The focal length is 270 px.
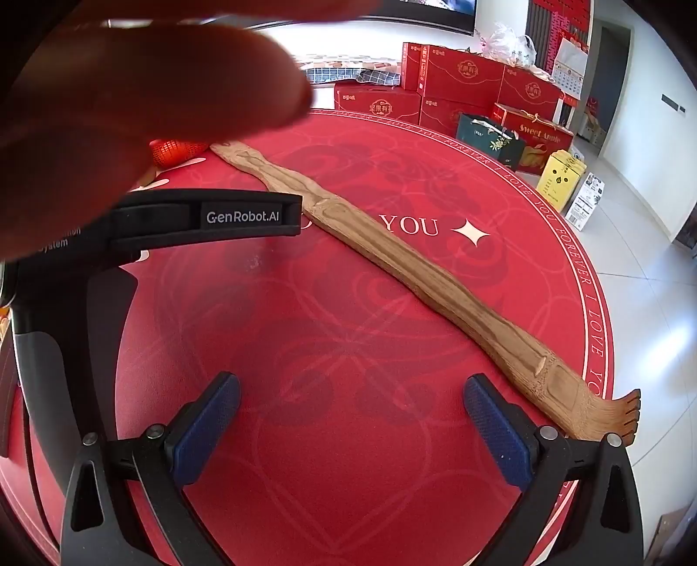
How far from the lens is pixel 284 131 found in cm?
29.1

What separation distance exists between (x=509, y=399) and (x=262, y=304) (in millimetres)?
137

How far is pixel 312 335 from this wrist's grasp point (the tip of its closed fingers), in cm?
2.7

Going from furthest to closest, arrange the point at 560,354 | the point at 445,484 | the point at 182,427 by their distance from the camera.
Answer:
1. the point at 560,354
2. the point at 445,484
3. the point at 182,427

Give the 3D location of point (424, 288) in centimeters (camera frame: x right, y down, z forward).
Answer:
(3.8, -0.5, 13.7)

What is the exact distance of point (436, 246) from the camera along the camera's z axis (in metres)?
0.166

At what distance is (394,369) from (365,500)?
6.1 centimetres

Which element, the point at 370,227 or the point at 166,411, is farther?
the point at 370,227

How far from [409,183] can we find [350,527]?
23.6 centimetres

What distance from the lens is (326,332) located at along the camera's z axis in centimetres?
13.0

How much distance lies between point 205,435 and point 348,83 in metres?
1.585

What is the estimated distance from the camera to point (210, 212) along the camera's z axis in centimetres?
8.2

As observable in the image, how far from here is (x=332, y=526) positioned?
0.079 m

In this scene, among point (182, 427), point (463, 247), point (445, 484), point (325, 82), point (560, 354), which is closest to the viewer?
point (182, 427)

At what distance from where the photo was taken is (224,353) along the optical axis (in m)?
0.123

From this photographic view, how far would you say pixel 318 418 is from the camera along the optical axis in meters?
0.106

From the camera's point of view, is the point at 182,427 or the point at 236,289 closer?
the point at 182,427

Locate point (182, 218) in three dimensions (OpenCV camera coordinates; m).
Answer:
(-0.054, -0.025, 0.072)

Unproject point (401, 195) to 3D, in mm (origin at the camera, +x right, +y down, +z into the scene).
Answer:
(40, -81, 199)

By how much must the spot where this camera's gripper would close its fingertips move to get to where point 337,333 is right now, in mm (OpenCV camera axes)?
(-7, -19, 1)

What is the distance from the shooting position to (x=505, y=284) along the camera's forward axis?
148mm

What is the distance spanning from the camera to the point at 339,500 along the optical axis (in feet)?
0.281

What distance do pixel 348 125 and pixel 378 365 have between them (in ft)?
1.037

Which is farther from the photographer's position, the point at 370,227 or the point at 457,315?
the point at 370,227

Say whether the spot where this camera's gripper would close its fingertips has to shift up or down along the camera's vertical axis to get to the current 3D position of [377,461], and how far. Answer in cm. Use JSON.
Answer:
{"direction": "down", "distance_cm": 3.1}

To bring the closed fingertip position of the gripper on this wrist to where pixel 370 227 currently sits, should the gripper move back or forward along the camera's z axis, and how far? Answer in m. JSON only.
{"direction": "forward", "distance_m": 0.034}
